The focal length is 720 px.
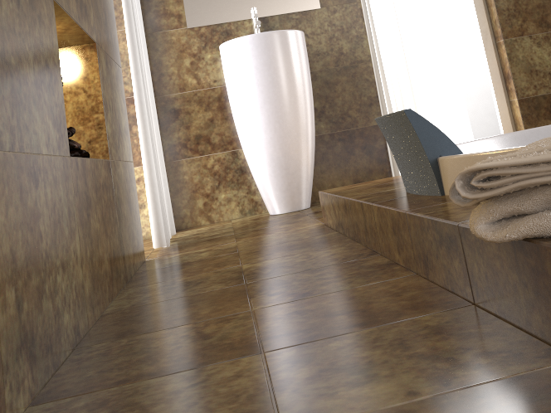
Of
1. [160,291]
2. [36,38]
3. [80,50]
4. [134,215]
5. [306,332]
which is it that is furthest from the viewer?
[134,215]

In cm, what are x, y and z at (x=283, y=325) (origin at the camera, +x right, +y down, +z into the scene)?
(1, 19, 132)

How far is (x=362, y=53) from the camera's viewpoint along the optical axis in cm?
403

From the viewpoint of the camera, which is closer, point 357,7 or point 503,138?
point 503,138

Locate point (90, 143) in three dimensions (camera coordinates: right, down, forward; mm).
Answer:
(-546, -185, 2189)

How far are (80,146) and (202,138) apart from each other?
2.10 metres

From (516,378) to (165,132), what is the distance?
3301 millimetres

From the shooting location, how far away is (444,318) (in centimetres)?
114

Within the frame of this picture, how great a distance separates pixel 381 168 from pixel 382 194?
79.8 inches

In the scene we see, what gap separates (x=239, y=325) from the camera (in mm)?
1387

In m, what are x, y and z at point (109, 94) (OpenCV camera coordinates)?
(-0.54, -0.35, 2.35)

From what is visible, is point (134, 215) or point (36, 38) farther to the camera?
point (134, 215)

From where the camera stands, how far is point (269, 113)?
359 cm

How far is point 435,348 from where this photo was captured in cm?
101

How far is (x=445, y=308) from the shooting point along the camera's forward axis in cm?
120

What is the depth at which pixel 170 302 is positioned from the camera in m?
1.78

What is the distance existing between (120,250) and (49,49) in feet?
2.74

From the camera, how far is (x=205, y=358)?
3.95 ft

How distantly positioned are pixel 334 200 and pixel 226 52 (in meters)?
1.48

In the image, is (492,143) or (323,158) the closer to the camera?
(492,143)

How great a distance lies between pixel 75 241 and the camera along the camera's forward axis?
1588 millimetres

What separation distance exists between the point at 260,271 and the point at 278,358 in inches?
33.8

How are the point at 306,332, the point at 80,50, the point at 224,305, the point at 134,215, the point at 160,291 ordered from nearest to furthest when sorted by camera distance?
the point at 306,332 → the point at 224,305 → the point at 160,291 → the point at 80,50 → the point at 134,215
